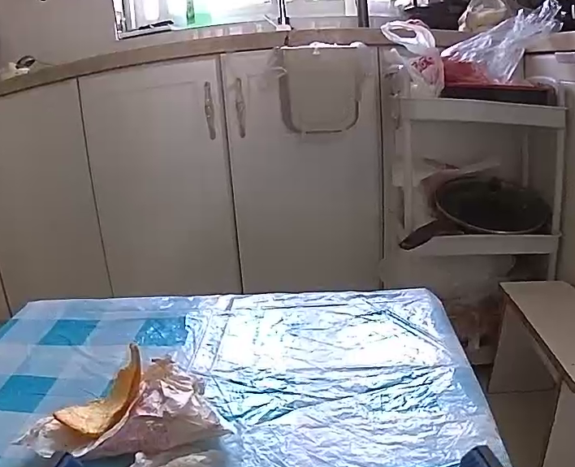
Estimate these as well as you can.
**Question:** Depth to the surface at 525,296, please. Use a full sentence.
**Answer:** Relative to the camera, the surface at 525,296 sits at a depth of 888 millimetres.

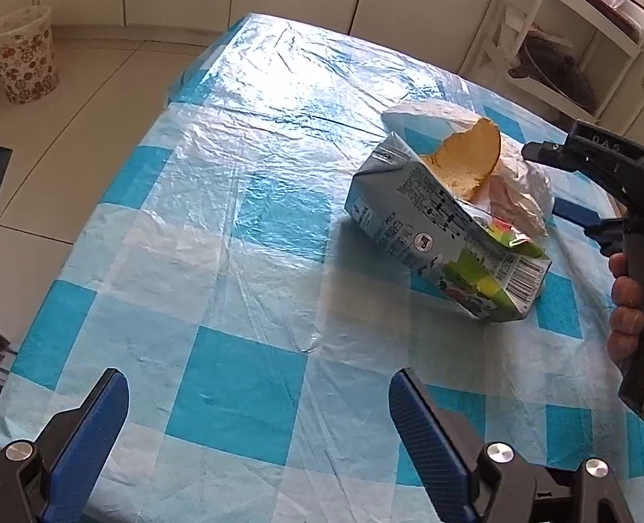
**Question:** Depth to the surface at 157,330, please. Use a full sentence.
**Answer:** Relative to the camera, the surface at 157,330 sits at a depth of 168 millimetres.

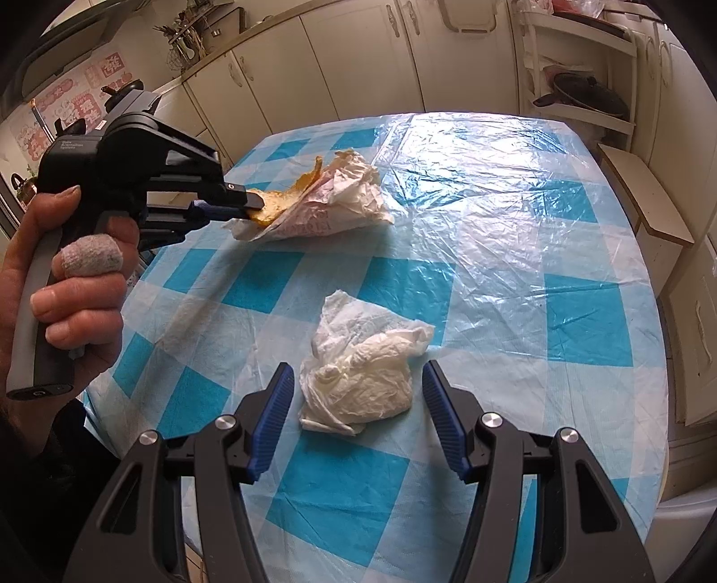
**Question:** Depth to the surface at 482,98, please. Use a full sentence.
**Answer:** Relative to the camera, the surface at 482,98 sits at a depth of 717 millimetres.

